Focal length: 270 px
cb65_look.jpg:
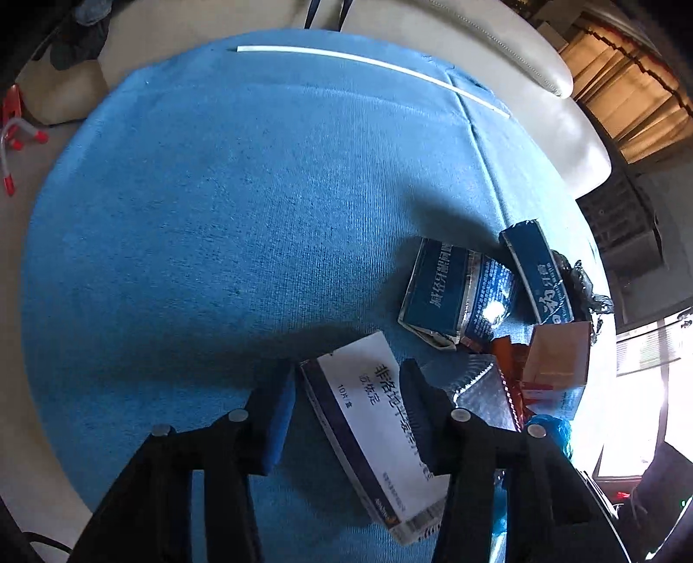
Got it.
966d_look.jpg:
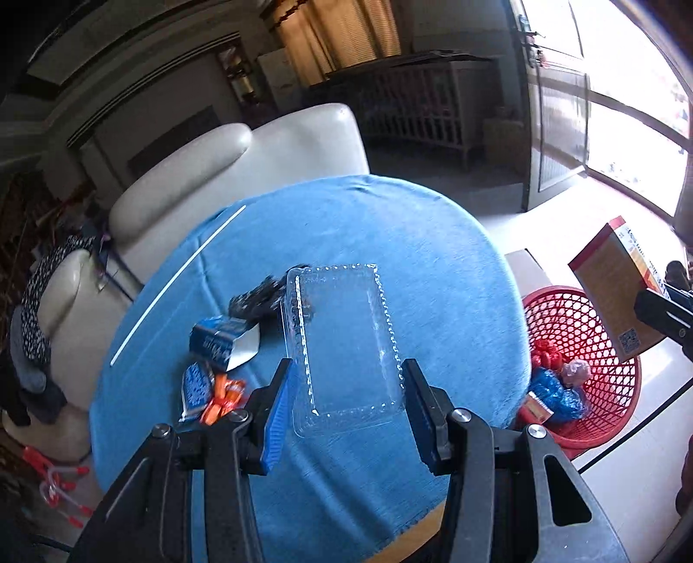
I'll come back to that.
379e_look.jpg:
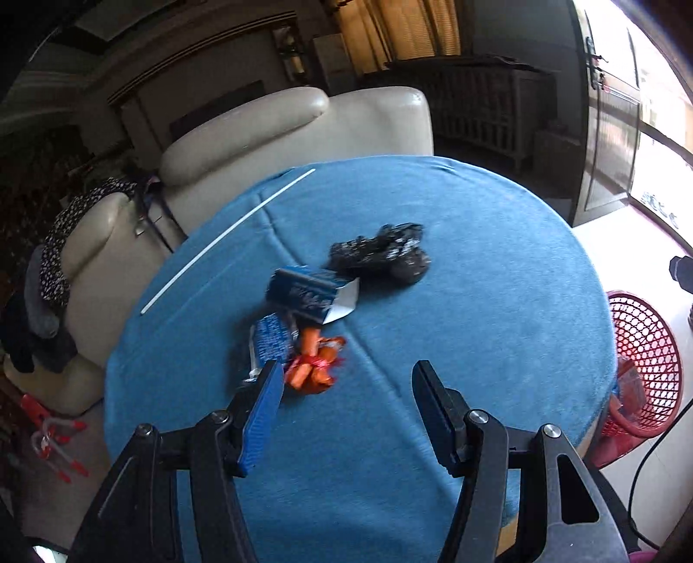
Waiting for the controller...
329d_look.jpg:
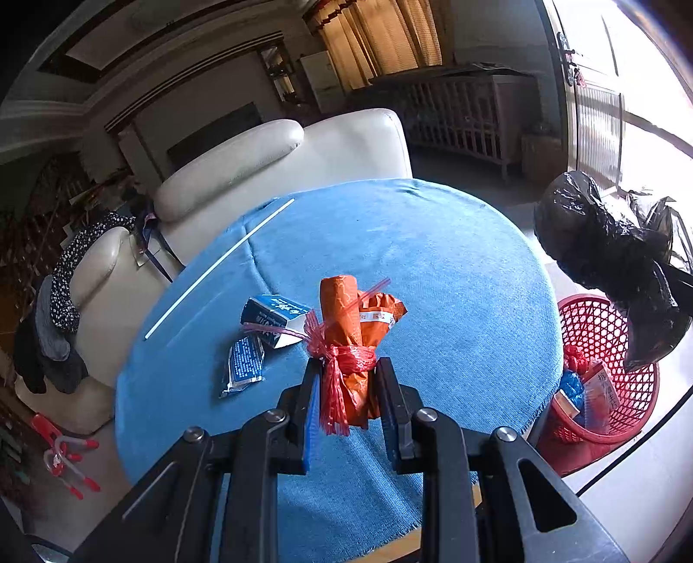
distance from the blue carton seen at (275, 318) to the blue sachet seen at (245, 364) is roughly 7.6 cm
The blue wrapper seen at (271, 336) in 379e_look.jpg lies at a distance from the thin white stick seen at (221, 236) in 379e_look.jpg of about 37.8 cm.
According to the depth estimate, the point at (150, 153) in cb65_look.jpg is 11.0 cm from the camera.
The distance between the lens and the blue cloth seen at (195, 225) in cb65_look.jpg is 11.1 cm.
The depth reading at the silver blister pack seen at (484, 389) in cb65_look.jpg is 10.7 cm.
